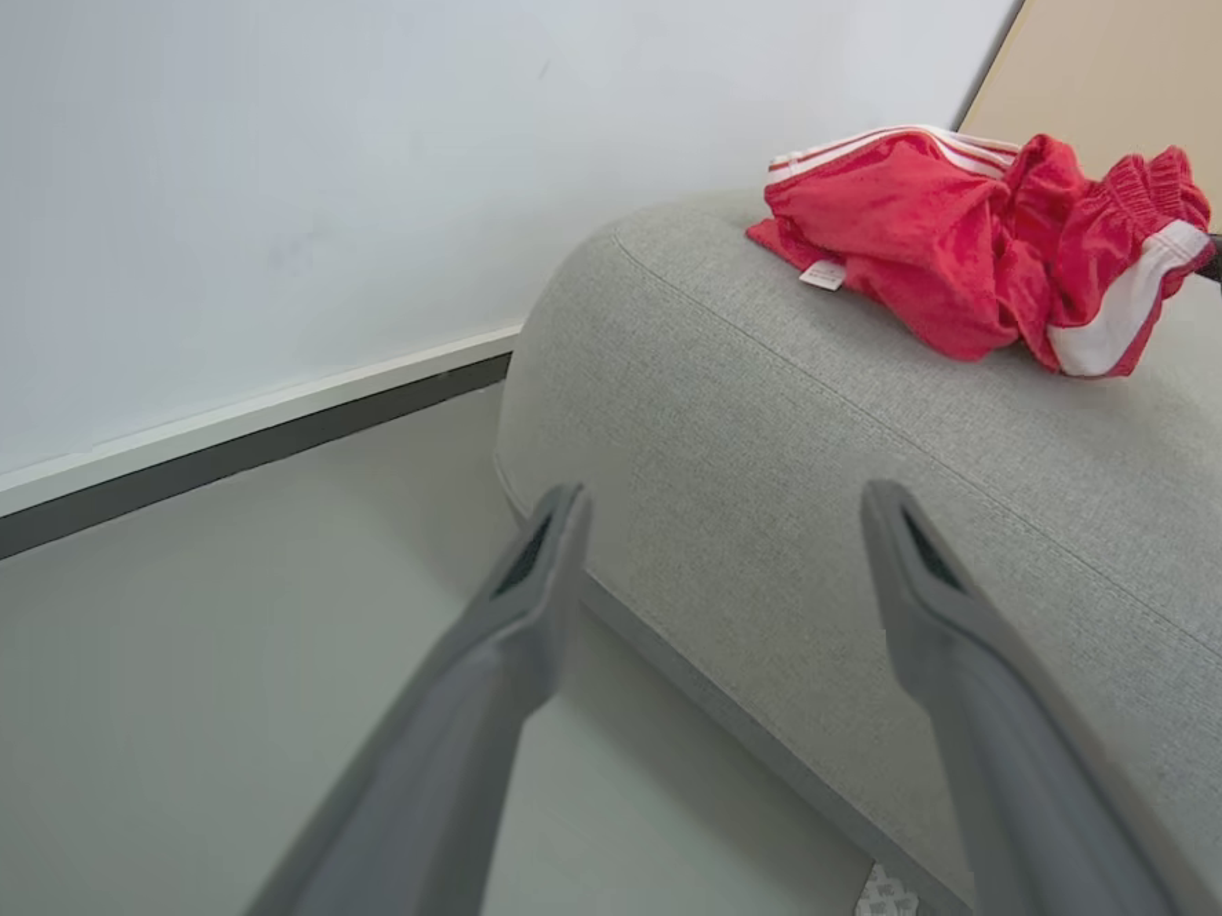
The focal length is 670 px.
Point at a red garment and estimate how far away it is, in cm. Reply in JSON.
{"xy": [1006, 250], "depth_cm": 36.5}
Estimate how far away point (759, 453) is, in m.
0.381
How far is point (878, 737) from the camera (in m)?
0.391
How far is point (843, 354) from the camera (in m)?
0.384
